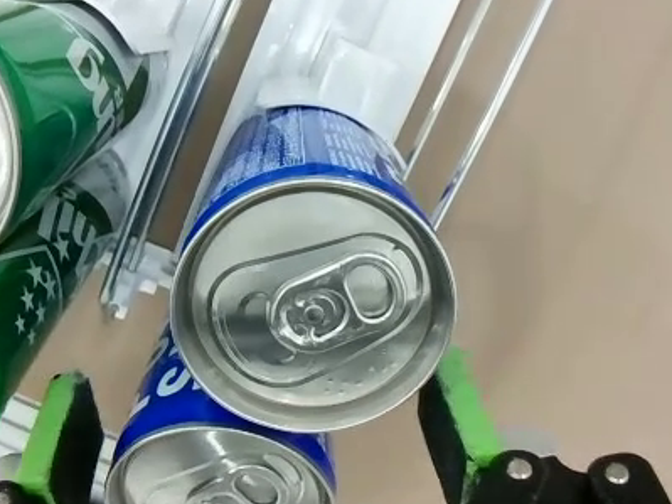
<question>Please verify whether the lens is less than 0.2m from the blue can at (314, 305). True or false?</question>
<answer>true</answer>
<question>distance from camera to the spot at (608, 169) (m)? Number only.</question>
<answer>0.254</answer>
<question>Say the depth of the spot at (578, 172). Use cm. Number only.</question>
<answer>25.3</answer>
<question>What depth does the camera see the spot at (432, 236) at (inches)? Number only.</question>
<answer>4.1</answer>
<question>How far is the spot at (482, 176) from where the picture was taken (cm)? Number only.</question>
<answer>25.0</answer>
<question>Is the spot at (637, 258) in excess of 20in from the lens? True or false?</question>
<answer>false</answer>
